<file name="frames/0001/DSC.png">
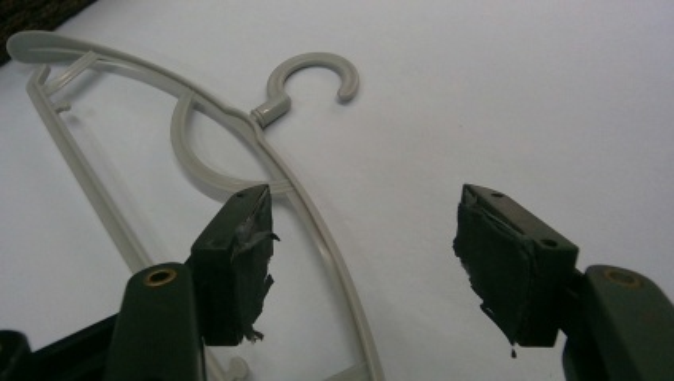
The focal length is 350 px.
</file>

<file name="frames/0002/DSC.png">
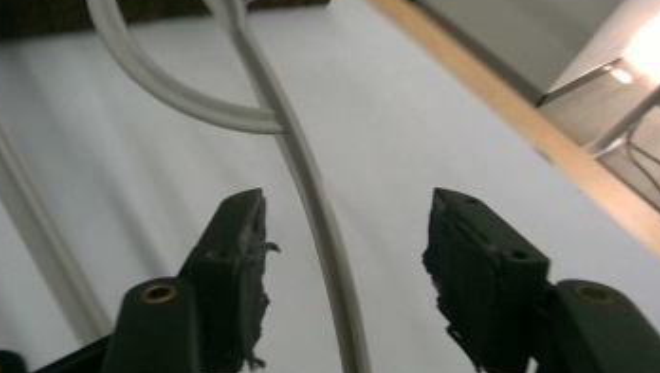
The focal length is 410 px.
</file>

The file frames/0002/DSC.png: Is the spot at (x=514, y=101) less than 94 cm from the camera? Yes
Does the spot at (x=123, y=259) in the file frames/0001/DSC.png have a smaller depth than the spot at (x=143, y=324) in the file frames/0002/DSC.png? No
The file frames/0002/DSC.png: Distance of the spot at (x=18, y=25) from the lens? 30.9 cm
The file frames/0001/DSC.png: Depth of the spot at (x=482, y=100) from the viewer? 22.4 cm
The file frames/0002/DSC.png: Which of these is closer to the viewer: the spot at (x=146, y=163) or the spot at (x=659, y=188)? The spot at (x=146, y=163)
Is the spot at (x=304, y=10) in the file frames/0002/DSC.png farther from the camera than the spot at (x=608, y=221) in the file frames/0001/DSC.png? Yes
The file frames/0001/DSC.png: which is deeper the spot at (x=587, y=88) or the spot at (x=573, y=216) The spot at (x=587, y=88)
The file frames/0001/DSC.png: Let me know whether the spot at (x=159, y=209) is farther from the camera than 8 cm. Yes
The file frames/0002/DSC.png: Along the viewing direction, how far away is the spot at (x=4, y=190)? 24.3 cm
